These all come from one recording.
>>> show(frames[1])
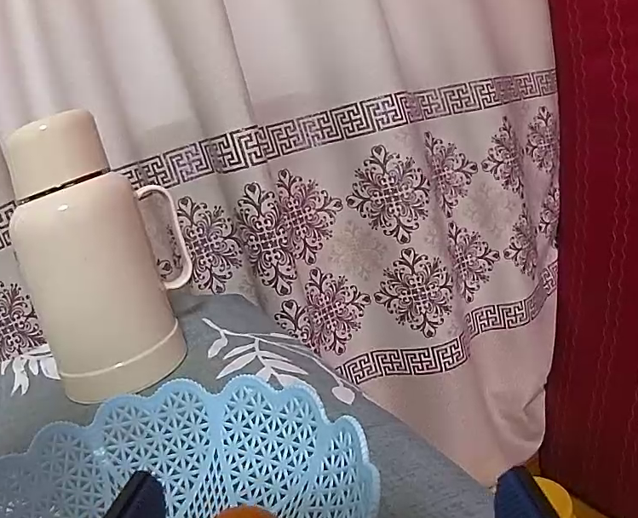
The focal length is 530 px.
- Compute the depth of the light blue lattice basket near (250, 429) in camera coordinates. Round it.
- It's about 26 centimetres away.
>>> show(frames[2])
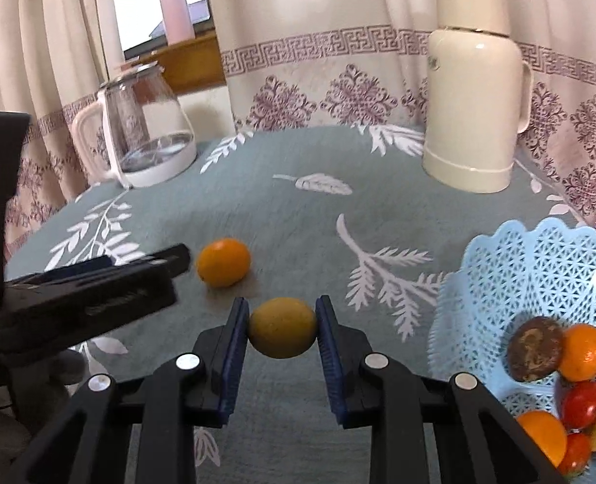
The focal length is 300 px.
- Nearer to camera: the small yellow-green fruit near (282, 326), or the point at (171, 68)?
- The small yellow-green fruit near (282, 326) is nearer the lens.
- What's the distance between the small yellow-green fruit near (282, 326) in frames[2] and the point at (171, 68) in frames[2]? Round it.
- Around 66 centimetres, point to point.
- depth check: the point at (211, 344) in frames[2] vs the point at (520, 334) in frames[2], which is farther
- The point at (520, 334) in frames[2], by depth.
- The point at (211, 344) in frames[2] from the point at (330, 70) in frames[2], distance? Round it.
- Around 54 centimetres, point to point.
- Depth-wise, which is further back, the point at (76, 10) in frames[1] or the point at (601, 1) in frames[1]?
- The point at (601, 1) in frames[1] is deeper.
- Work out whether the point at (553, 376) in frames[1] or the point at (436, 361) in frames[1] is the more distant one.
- It's the point at (553, 376) in frames[1].
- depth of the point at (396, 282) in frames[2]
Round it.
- The camera is 22 centimetres from the point at (396, 282) in frames[2].
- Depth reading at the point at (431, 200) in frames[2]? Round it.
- The point at (431, 200) in frames[2] sits about 30 centimetres away.
